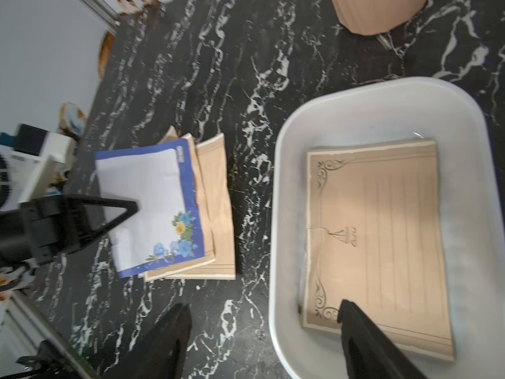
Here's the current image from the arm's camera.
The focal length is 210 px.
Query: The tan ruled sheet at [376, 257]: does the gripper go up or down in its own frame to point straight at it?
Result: down
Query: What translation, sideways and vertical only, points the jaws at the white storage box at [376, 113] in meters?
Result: 0.111 meters right / 0.058 meters up
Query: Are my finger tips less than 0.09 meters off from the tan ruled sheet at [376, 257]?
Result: no
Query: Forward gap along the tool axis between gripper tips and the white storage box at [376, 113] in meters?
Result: 0.165 meters
